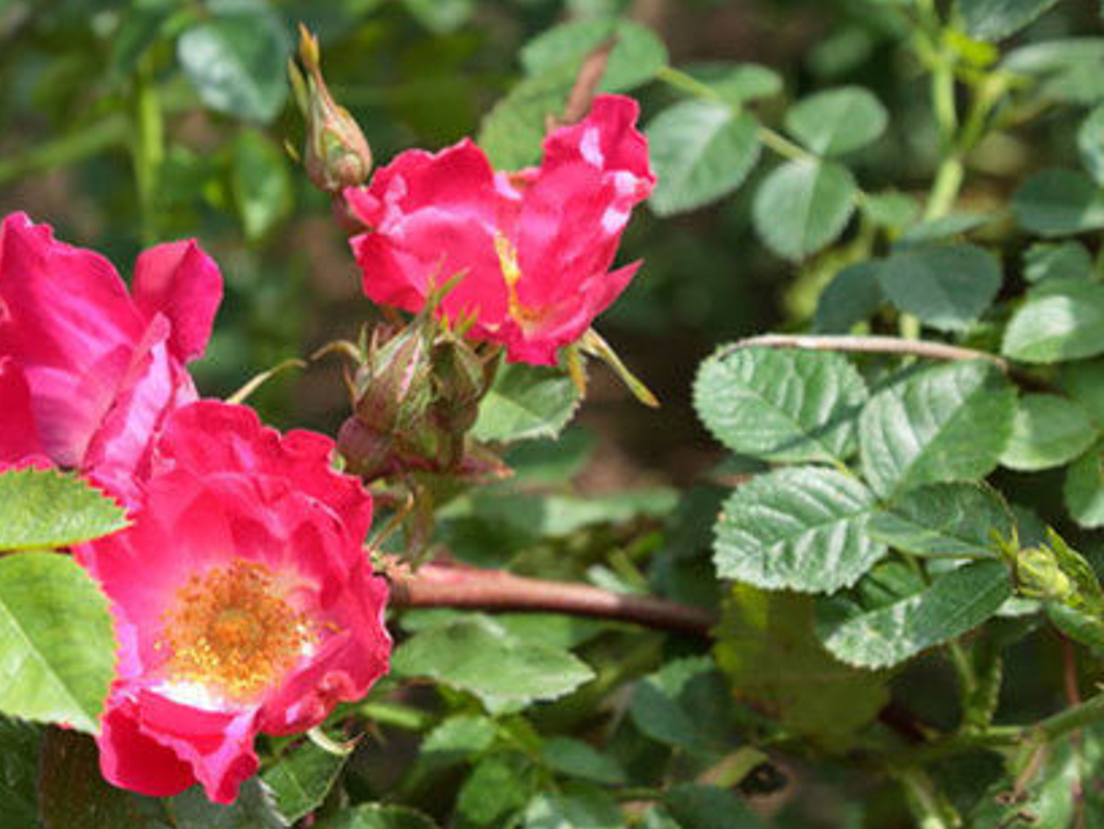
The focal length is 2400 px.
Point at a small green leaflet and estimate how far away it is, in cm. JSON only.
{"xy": [9, 514], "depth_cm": 34.6}
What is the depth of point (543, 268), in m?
0.385
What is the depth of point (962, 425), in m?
0.428
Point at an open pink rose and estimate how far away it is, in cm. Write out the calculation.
Pixel: (233, 600)
Edges: (179, 789), (276, 433)
Apparent size = √((276 - 179)² + (789 - 433)²) = 369 px
Physical size ≈ 5.6 cm
Distance = focal length × physical size / apparent size = 2400 × 5.6 / 369 = 36.4 cm
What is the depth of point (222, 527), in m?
0.368
